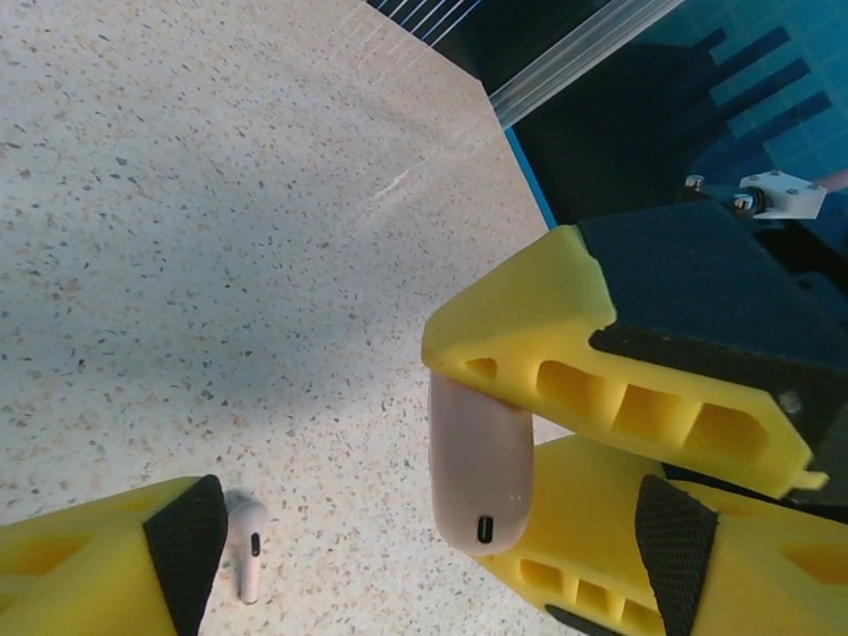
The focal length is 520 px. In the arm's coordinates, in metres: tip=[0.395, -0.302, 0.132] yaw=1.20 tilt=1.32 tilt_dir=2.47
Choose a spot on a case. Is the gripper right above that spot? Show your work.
Case: pixel (478, 464)
Spot straight below the gripper: (134, 601)
Error right in the picture ~ 0.005 m
Error up in the picture ~ 0.008 m
Picture right, in the arm's axes = (cos(yaw), sin(yaw)) = (cos(1.20), sin(1.20)) = (0.362, 0.932)
Picture up, in the arm's axes = (-sin(yaw), cos(yaw)) = (-0.932, 0.362)
Move = error right * picture right + error up * picture up = 0.005 * (0.362, 0.932) + 0.008 * (-0.932, 0.362) = (-0.006, 0.008) m
New position = tip + move = (0.395, -0.302) + (-0.006, 0.008) = (0.389, -0.294) m
Distance to move = sqrt((-0.006)**2 + 0.008**2) = 0.010 m
Lined up (within 0.02 m)? 0.010 < 0.02, so yes
